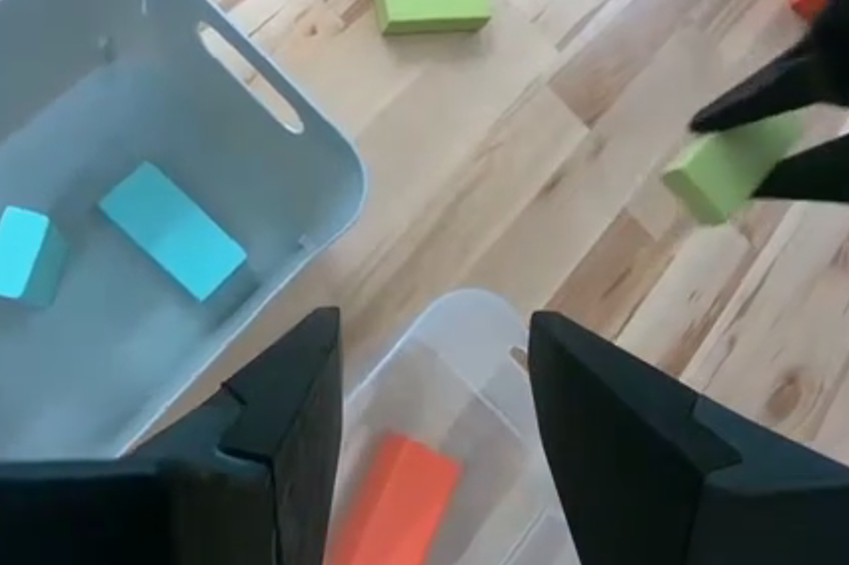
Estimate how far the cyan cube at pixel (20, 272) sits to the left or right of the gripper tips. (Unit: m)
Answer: Measured left/right from the fingertips, the cyan cube at pixel (20, 272) sits 0.139 meters to the left.
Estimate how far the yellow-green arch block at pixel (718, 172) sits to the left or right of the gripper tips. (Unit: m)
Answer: Measured left/right from the fingertips, the yellow-green arch block at pixel (718, 172) sits 0.118 meters to the right.
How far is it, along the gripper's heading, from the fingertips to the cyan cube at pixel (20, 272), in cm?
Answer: Looking down the gripper's axis, the fingertips are behind the cyan cube at pixel (20, 272) by 10.6 centimeters.
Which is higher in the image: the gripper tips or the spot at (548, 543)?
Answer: The gripper tips are higher in the image.
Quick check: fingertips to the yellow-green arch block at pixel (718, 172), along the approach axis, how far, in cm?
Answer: The fingertips would draw level with the yellow-green arch block at pixel (718, 172) after a forward move of 15.4 centimeters.
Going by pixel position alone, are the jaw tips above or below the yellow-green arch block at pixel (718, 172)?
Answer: The jaw tips appear below the yellow-green arch block at pixel (718, 172) in the camera image.
